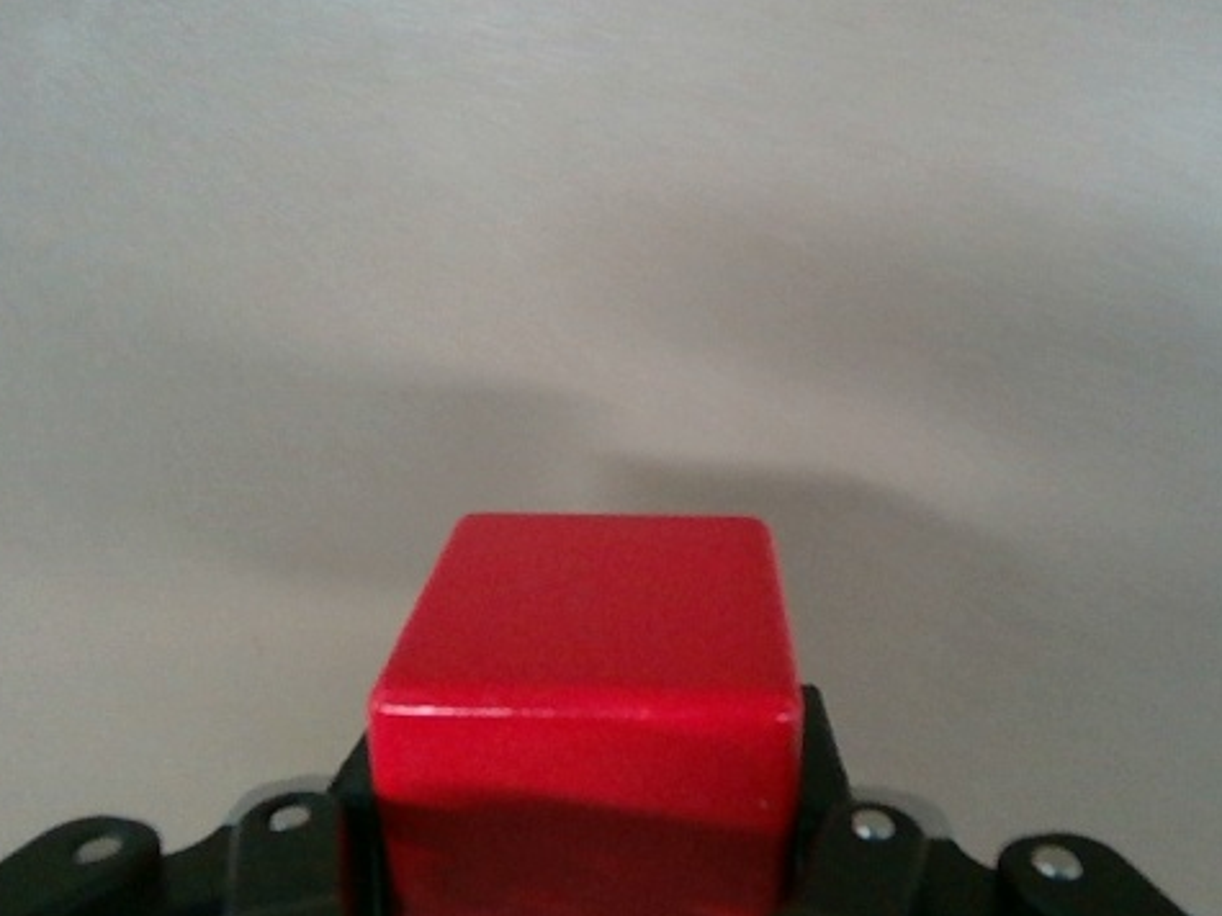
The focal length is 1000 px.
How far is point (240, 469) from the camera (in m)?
0.226
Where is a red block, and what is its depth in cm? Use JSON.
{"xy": [590, 711], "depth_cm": 11.2}
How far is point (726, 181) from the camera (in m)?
0.199
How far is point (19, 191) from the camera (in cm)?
21.2
